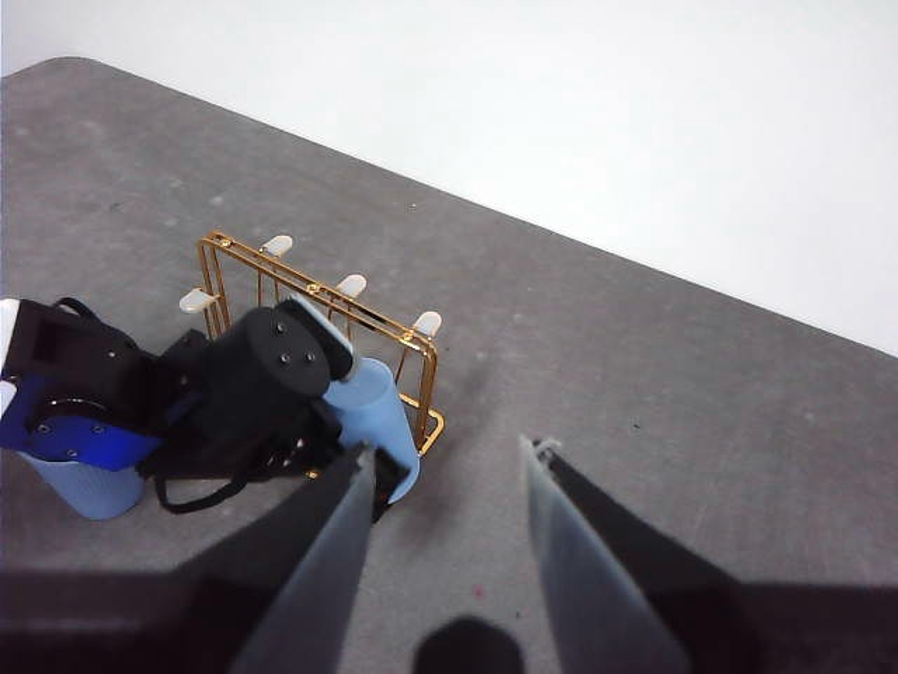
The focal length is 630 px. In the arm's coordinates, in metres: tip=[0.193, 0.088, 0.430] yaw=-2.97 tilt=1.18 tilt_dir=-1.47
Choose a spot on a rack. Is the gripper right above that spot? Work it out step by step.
Rack: pixel (315, 289)
Where the gripper would land: below the picture
Error right in the picture ~ -0.074 m
Error up in the picture ~ 0.306 m
Picture right, in the arm's axes = (cos(yaw), sin(yaw)) = (cos(-2.97), sin(-2.97)) = (-0.985, -0.171)
Picture up, in the arm's axes = (-sin(yaw), cos(yaw)) = (0.171, -0.985)
Move = error right * picture right + error up * picture up = -0.074 * (-0.985, -0.171) + 0.306 * (0.171, -0.985) = (0.125, -0.289) m
Target = tip + move = (0.193, 0.088) + (0.125, -0.289) = (0.318, -0.201) m
Length of the move = sqrt(0.125**2 + (-0.289)**2) = 0.315 m
Lined up (within 0.02 m)? 0.315 >= 0.02, so no
